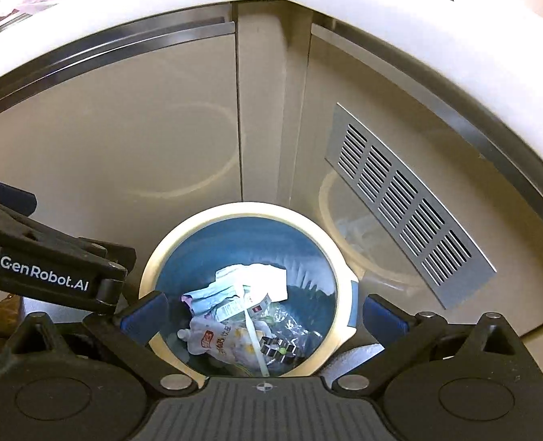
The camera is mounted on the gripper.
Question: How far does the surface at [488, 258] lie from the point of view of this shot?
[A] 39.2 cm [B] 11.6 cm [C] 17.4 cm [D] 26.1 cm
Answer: [C]

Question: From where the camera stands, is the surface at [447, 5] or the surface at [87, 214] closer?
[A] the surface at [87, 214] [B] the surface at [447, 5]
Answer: [B]

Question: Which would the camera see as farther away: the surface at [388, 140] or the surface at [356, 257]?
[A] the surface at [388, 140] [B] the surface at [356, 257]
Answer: [B]

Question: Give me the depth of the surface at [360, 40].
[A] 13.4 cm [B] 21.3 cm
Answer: [B]

